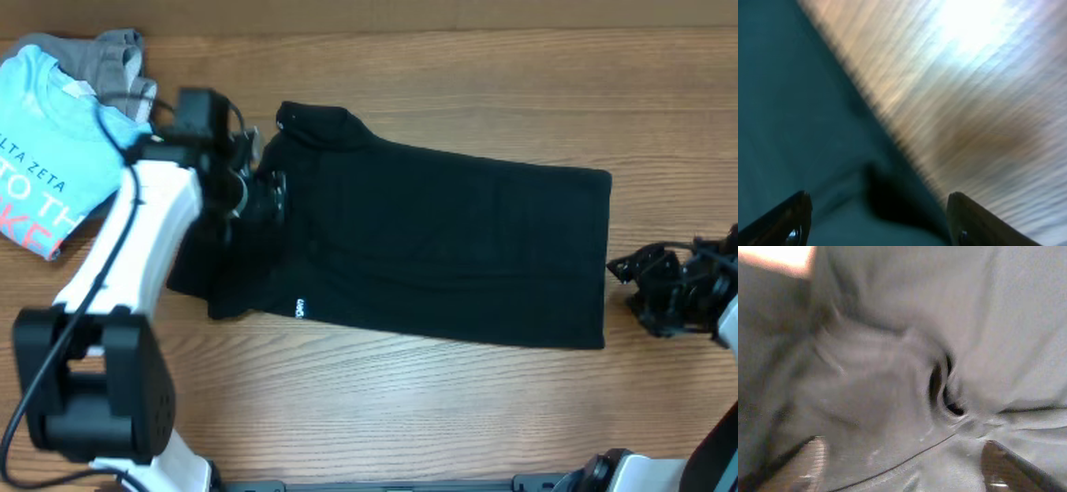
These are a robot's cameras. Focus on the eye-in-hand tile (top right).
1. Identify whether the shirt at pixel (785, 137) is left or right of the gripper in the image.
Hmm, left.
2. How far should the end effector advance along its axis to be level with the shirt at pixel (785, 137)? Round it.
The shirt at pixel (785, 137) is 0.10 m ahead.
